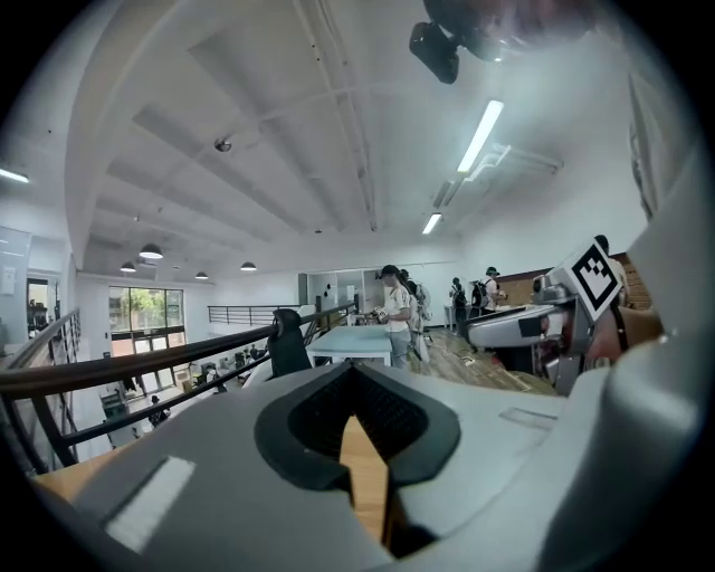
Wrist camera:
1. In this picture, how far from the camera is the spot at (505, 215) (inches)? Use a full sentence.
In this image, the depth of the spot at (505, 215) is roughly 113.9 inches.
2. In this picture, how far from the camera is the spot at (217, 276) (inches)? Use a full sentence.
In this image, the depth of the spot at (217, 276) is roughly 255.1 inches.
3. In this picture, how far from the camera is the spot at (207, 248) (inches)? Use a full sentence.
In this image, the depth of the spot at (207, 248) is roughly 209.1 inches.
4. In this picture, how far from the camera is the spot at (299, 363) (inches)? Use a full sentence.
In this image, the depth of the spot at (299, 363) is roughly 43.0 inches.
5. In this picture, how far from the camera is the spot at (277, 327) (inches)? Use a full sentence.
In this image, the depth of the spot at (277, 327) is roughly 38.2 inches.
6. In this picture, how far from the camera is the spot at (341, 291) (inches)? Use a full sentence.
In this image, the depth of the spot at (341, 291) is roughly 263.9 inches.
